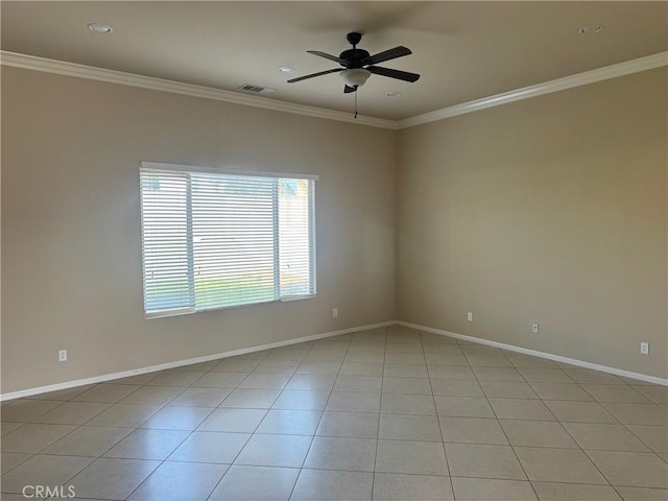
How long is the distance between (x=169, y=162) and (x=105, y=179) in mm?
645

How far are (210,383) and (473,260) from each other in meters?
3.54

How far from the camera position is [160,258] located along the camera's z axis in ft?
14.6

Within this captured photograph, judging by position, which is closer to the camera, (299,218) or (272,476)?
(272,476)

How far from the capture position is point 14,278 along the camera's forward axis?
3.73 meters

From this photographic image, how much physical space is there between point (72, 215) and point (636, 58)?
18.0 ft

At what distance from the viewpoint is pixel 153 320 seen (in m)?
4.45

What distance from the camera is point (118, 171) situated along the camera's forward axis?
4195 mm

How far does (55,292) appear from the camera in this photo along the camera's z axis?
154 inches

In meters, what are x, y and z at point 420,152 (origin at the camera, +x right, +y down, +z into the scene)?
(1.25, -1.42, 6.07)

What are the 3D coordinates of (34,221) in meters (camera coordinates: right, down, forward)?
(-2.73, -0.26, 3.81)

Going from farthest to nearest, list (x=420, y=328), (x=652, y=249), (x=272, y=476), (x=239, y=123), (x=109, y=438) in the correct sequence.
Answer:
(x=420, y=328), (x=239, y=123), (x=652, y=249), (x=109, y=438), (x=272, y=476)

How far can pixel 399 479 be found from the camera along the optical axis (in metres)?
2.52

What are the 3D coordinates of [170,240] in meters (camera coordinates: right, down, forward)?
(-1.76, -0.11, 4.50)

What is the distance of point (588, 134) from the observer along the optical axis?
4328 mm

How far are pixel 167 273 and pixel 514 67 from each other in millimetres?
4121

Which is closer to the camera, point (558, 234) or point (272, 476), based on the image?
point (272, 476)

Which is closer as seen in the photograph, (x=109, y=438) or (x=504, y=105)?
(x=109, y=438)

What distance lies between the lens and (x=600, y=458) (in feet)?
8.89

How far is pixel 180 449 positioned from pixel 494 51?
406cm

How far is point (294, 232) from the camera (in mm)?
5465

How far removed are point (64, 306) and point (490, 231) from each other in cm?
478

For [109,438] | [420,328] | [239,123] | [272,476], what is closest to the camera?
[272,476]
